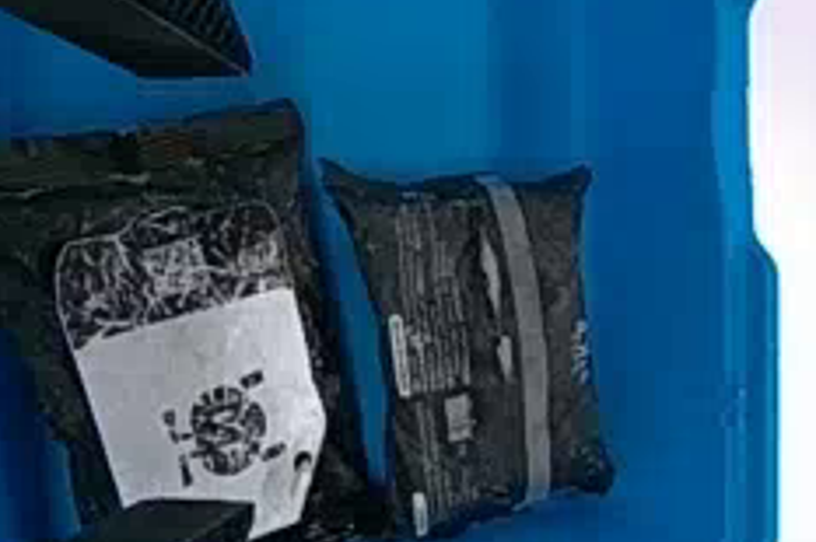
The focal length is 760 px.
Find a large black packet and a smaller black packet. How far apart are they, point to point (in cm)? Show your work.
Large black packet: pixel (208, 393), depth ≈ 20.1 cm
Smaller black packet: pixel (474, 375), depth ≈ 21.6 cm
Gap in the image plane ≈ 7.0 cm
Depth gap = 21.6 − 20.1 = 1.5 cm
Distance = √(gap in the image plane² + depth gap²) = √(7.0² + 1.5²) = 7.2 cm
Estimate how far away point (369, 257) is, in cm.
20.1
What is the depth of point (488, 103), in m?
0.277
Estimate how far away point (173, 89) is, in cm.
22.4
